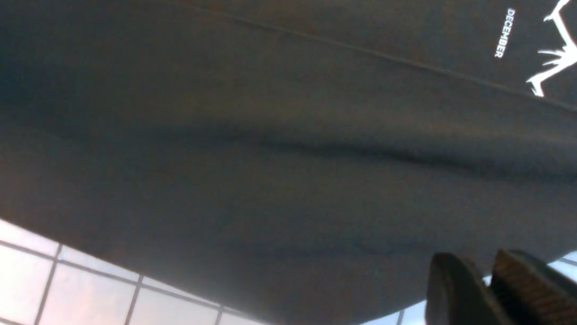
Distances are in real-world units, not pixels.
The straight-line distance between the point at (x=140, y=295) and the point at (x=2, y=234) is 8.8 cm.
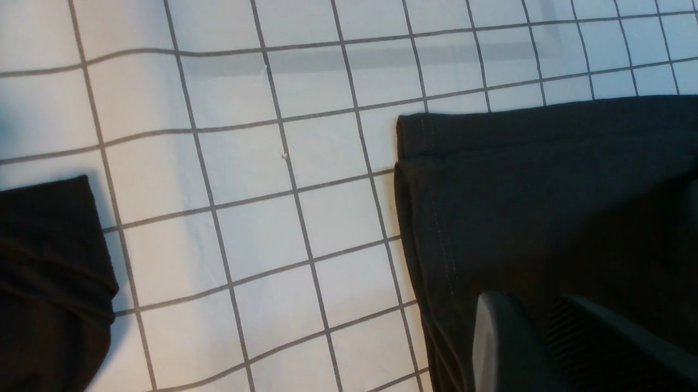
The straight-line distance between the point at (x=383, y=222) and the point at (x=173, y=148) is 12.0 cm.
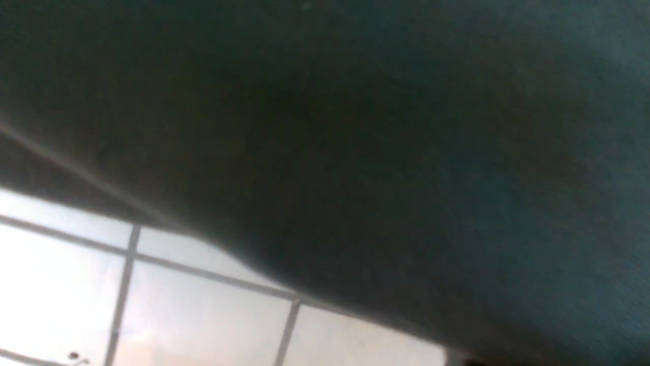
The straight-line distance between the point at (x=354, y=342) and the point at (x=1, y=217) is 10.4 cm.
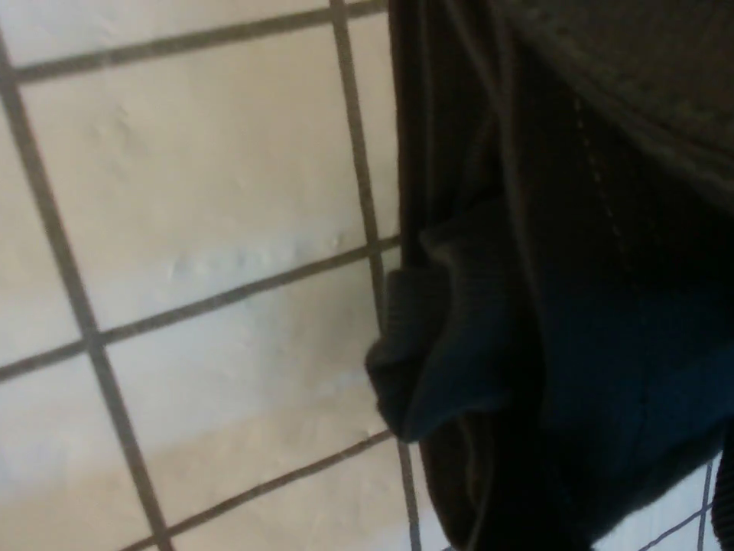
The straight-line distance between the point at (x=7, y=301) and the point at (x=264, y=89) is 4.4 cm.
